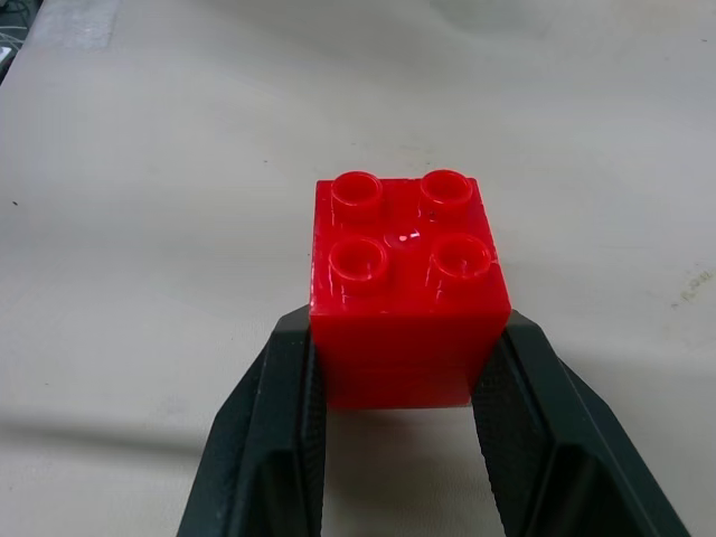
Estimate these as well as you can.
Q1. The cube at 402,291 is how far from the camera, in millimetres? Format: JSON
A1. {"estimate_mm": 70}

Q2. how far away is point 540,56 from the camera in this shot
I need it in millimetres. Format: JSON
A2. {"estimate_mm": 164}

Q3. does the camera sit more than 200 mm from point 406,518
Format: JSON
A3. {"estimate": false}

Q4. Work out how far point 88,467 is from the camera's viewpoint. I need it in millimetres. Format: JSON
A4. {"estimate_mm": 88}

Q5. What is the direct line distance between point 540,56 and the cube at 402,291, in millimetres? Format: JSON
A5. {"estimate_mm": 141}

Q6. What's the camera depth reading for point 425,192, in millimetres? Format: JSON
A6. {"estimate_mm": 78}

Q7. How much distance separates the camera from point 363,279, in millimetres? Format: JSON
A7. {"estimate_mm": 68}

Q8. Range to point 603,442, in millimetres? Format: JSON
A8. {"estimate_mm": 60}

